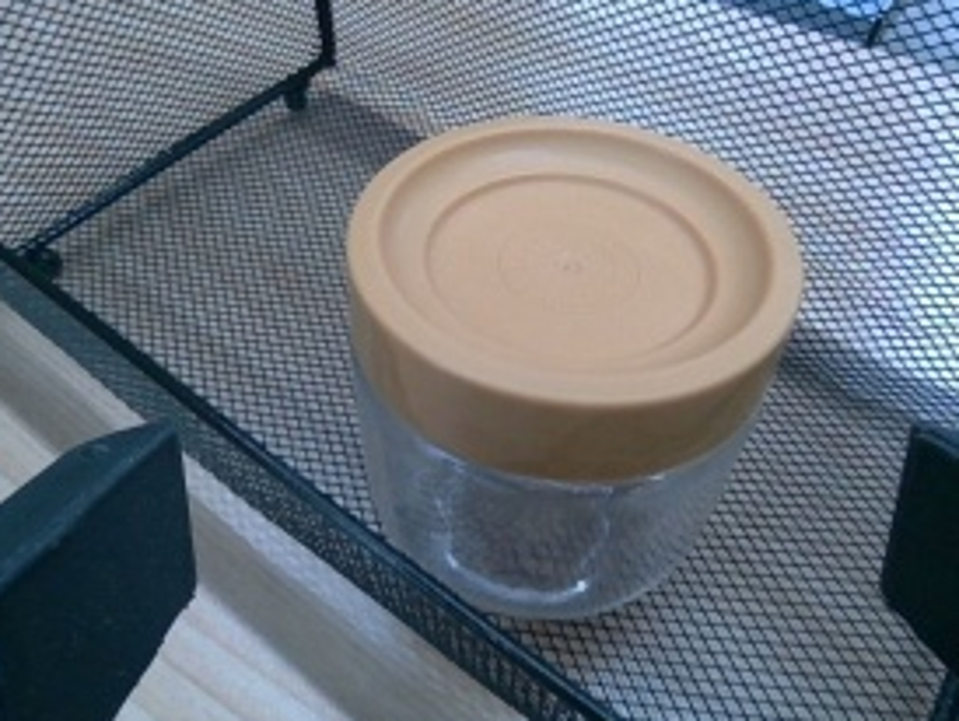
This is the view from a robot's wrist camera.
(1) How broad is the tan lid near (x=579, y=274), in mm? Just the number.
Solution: 72
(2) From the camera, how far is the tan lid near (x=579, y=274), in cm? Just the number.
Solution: 13.3
